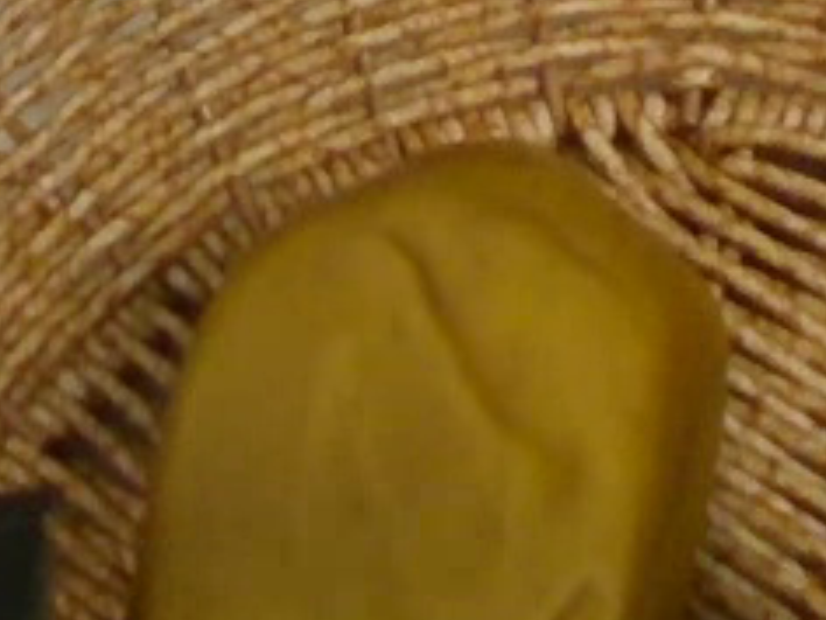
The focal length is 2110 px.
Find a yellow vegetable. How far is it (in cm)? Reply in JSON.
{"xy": [439, 509], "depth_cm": 18.6}
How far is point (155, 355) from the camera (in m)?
0.250
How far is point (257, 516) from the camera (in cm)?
18.9
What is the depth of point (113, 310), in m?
0.250
